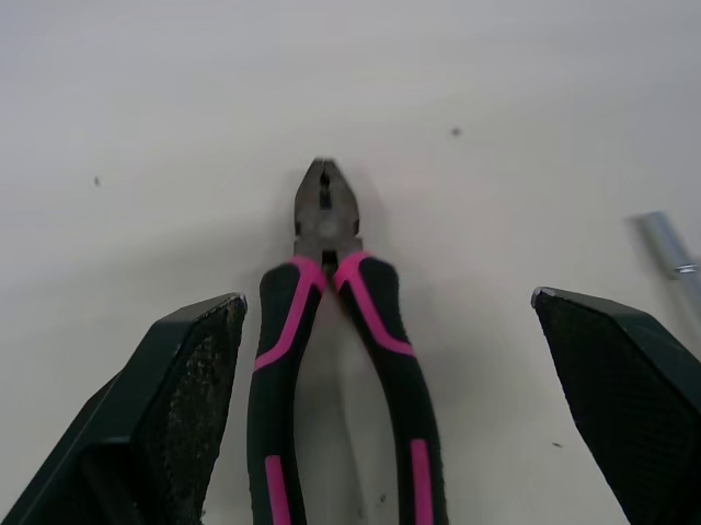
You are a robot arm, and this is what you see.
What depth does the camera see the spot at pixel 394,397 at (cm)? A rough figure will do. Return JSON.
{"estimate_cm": 11}
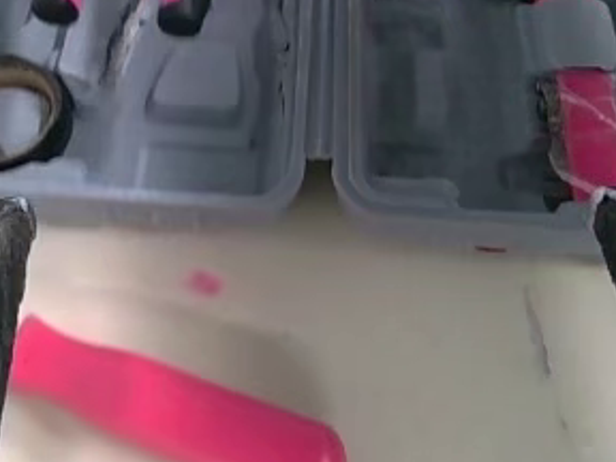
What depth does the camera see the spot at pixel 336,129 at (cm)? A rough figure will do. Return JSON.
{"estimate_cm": 24}
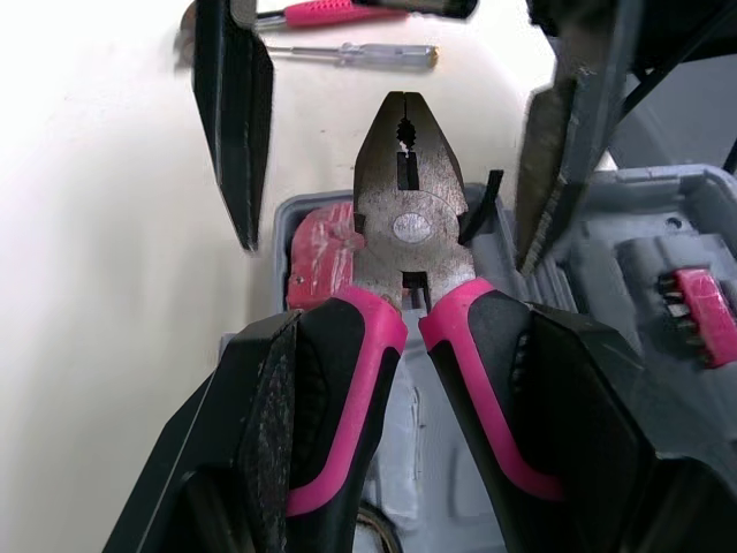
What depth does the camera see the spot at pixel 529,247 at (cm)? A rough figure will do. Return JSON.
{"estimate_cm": 11}
